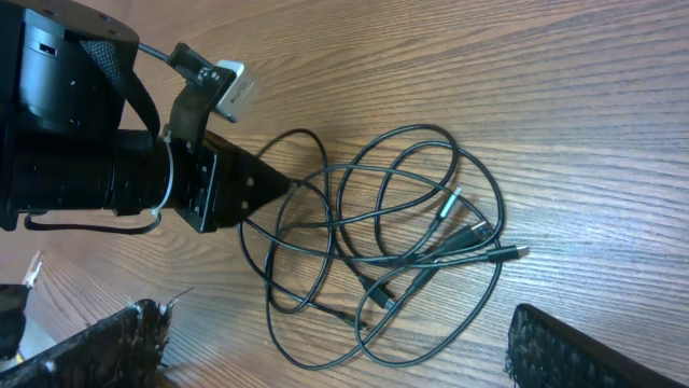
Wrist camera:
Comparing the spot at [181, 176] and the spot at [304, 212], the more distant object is the spot at [304, 212].
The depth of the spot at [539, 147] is 29.2 centimeters.
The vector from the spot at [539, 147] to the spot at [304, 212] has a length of 25.0 centimeters.
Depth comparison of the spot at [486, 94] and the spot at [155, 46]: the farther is the spot at [155, 46].
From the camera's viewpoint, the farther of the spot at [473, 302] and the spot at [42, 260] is the spot at [42, 260].
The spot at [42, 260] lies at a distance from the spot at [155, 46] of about 55.3 centimeters.
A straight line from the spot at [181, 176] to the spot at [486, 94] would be 27.6 centimeters long.
